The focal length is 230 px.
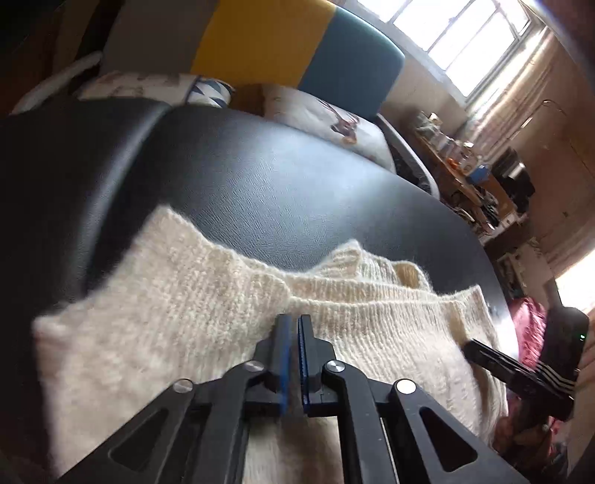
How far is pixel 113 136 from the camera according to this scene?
0.157m

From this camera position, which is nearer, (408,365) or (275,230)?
(408,365)

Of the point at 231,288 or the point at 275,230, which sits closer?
the point at 231,288

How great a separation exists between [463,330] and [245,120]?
1.165 feet

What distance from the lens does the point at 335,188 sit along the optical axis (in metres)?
0.258

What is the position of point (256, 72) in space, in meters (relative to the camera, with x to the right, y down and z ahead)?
(-0.116, -0.604, 0.553)

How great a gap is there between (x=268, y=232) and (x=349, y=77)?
31.89 inches

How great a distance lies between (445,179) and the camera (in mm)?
898

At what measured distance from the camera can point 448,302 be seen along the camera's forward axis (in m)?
0.190

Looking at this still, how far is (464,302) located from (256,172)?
27.6 cm

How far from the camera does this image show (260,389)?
0.067 metres

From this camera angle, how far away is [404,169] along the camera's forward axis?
2.280 feet

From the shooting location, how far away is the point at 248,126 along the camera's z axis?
25.5 centimetres

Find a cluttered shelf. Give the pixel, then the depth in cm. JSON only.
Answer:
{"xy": [464, 167], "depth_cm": 107.5}

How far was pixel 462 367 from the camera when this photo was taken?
0.488 ft

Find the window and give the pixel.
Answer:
(461, 33)

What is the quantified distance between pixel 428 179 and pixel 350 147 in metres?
0.269

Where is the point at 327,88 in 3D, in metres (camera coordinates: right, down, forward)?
(0.124, -0.611, 0.643)

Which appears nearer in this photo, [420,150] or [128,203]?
[128,203]
